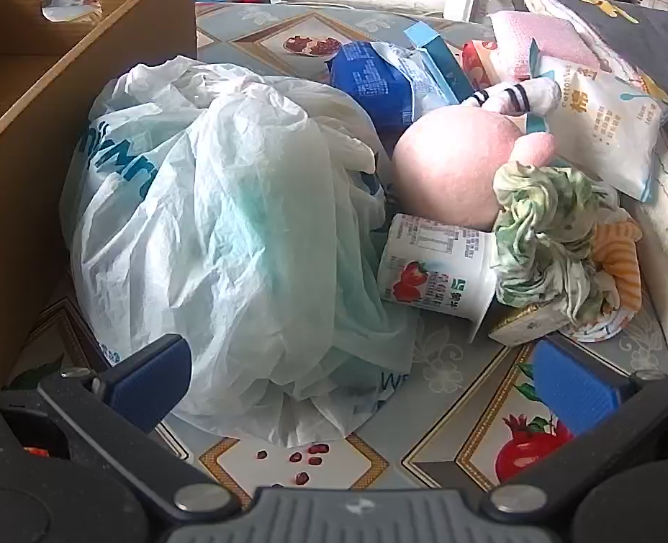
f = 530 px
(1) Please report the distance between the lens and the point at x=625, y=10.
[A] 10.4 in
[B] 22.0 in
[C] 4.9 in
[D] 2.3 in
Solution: B
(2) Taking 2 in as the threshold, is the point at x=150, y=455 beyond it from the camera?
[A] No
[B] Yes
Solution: B
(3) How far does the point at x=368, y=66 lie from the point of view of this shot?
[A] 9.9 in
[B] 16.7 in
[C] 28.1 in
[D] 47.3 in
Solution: B
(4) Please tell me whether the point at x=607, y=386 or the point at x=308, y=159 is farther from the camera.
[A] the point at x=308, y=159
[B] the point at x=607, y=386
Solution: A
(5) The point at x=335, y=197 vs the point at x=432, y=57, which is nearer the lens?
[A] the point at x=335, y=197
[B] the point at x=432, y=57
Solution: A
